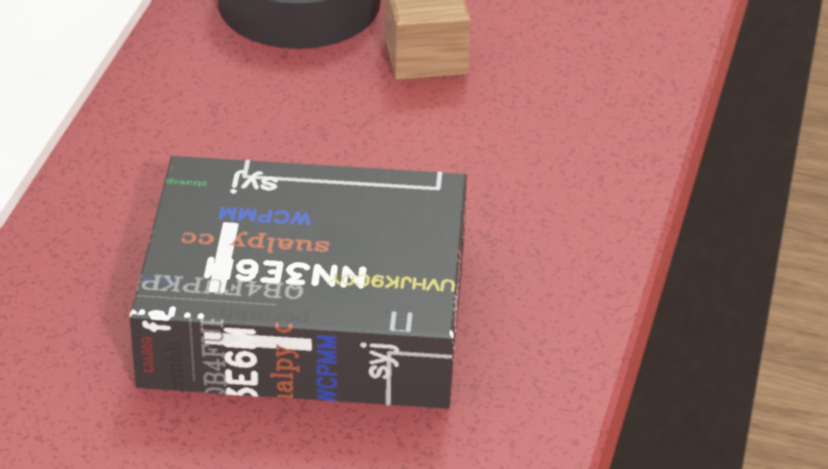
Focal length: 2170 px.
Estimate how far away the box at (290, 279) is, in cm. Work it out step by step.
Actual size: about 9.0 cm
Opposite edges: (142, 270), (459, 291)
Size in pixels = sqrt((459 - 142)^2 + (291 - 270)^2) = 318 px
Depth = focal length * actual size / size in pixels = 2170 * 9.0 / 318 = 61.4 cm
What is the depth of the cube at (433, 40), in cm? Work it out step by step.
Actual size: about 2.9 cm
Opposite edges: (386, 40), (469, 40)
Size in pixels = 469 - 386 = 83 px
Depth = focal length * actual size / size in pixels = 2170 * 2.9 / 83 = 75.8 cm
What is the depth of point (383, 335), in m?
0.597
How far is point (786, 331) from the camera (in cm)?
201.2
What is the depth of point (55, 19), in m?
0.745
